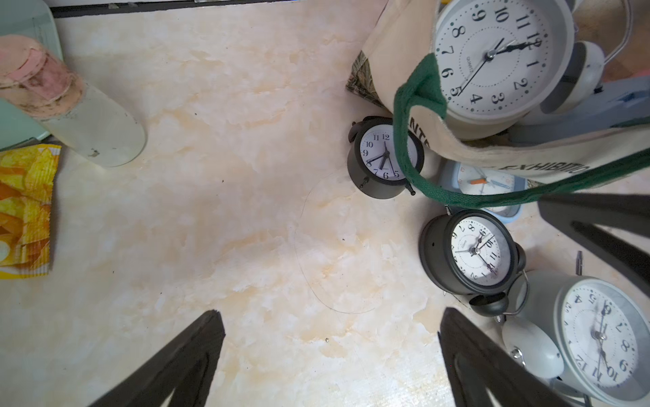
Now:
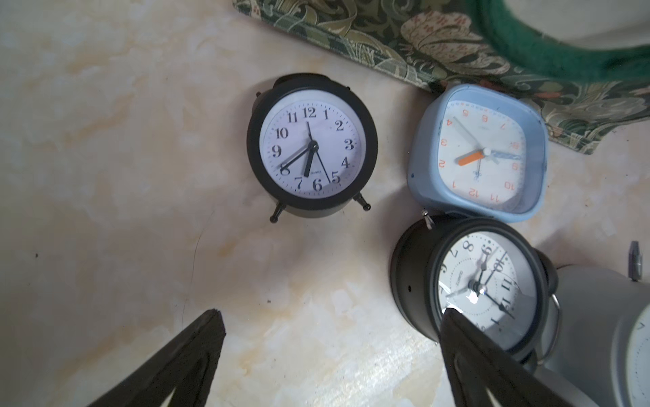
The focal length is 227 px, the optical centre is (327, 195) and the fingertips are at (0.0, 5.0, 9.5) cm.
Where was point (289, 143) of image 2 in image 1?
[372, 150]
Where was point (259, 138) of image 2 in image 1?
[360, 143]
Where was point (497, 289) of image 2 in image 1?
[487, 257]
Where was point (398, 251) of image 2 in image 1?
[425, 229]
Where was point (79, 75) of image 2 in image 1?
[259, 94]
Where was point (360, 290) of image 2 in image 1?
[399, 248]
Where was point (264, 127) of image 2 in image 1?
[362, 139]
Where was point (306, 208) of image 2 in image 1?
[380, 184]
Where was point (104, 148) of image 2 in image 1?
[266, 134]
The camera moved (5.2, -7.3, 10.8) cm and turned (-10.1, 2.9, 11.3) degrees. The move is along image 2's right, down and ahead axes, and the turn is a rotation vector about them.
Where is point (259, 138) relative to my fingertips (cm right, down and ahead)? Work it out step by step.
Match in image 1: (360, 143)
Lens distortion: small
Without the rotation = (360, 143) rotated by (10.1, -2.9, -11.3) degrees = (335, 94)
Shift in x = 335 - 259 = 76 px
Pixels from centre = 335 - 327 = 8 px
Depth = (focal length * move right - pixels from centre * move ahead) / shift = (227 * 5.2 - 8 * 10.8) / 76 = (1180.4 - 86.4) / 76 = 1094 / 76 = 14.4 cm
Right of the camera: about -4.3 cm
Down from the camera: about -3.3 cm
Offset = (right, down, depth) - fingertips = (-4.3, -3.3, 14.4) - (0.0, 5.0, 9.5) = (-4.3, -8.3, 4.9) cm
If I closed now, would that point be between the fingertips? no
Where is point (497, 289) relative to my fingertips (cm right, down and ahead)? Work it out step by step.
Match in image 1: (487, 257)
Lens distortion: small
Without the rotation = (487, 257) rotated by (10.1, -2.9, -11.3) degrees = (472, 185)
Shift in y = 185 - 289 = -104 px
Pixels from centre = 185 - 195 = -10 px
Depth = (focal length * move down - pixels from centre * move ahead) / shift = (227 * (-7.3) - (-10) * 10.8) / (-104) = (-1657.1 - (-108)) / (-104) = -1549.1 / (-104) = 14.9 cm
Right of the camera: about 11.1 cm
Down from the camera: about 5.8 cm
Offset = (right, down, depth) - fingertips = (11.1, 5.8, 14.9) - (0.0, 5.0, 9.5) = (11.1, 0.8, 5.4) cm
If I closed now, would that point be between the fingertips? no
